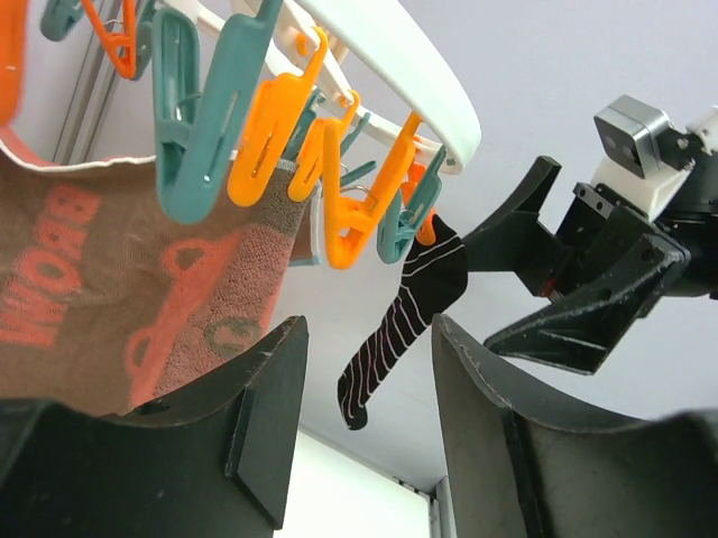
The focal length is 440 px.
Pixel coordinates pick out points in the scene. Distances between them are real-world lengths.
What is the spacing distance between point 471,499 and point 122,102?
0.662m

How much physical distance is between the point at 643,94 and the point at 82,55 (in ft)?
2.248

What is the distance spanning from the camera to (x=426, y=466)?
2.412ft

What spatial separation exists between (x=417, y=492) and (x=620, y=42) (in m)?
0.697

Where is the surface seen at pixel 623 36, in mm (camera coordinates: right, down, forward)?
(295, -267, 495)

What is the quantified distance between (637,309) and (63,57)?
2.151 ft

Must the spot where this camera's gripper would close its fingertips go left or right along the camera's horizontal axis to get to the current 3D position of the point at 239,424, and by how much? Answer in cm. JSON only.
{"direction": "left", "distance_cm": 2.2}

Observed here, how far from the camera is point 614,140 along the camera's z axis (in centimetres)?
27.5

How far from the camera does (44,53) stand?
0.502m

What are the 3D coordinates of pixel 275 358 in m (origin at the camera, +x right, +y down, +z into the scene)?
(-0.021, 0.021, 0.102)

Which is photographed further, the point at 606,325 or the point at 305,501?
the point at 305,501

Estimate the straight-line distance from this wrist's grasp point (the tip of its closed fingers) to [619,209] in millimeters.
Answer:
219

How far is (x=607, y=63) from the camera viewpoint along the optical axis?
1.655 ft

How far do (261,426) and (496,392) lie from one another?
4.6 cm

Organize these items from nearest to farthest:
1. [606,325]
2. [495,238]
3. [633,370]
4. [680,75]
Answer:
[606,325]
[495,238]
[680,75]
[633,370]

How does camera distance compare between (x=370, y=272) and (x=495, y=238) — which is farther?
(x=370, y=272)

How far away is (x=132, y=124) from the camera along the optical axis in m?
0.591

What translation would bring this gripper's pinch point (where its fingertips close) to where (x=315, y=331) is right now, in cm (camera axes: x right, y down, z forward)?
(-7.4, 7.2, 50.3)

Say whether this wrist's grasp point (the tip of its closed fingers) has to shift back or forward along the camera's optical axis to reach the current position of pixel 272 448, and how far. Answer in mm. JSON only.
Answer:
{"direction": "back", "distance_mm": 53}

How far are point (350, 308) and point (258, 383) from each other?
1.809ft

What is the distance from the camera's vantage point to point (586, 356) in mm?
285

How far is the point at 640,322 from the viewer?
0.591 meters

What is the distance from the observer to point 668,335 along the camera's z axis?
1.943 ft

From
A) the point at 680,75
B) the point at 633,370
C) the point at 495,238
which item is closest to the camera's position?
the point at 495,238

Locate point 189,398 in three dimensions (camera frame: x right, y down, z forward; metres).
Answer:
(-0.032, 0.023, 0.079)

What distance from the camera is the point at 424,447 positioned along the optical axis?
0.722m

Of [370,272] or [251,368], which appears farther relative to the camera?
[370,272]
